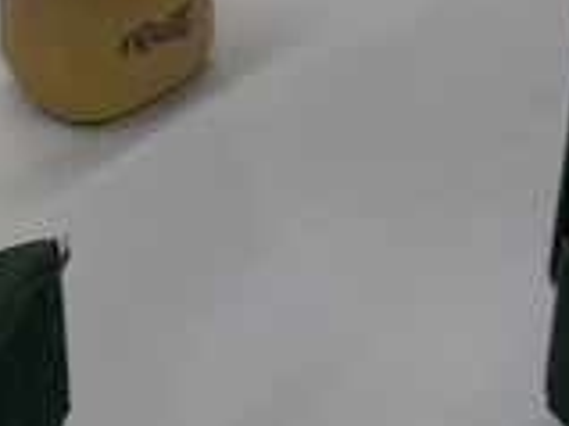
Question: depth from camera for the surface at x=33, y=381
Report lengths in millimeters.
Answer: about 86 millimeters

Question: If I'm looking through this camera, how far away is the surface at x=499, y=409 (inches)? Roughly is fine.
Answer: about 8 inches

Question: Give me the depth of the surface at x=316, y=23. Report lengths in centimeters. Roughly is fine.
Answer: about 35 centimeters

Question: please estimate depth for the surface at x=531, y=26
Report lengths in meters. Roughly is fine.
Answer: about 0.35 meters

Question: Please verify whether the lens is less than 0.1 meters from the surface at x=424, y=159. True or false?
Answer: false

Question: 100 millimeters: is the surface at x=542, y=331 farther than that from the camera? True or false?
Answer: true

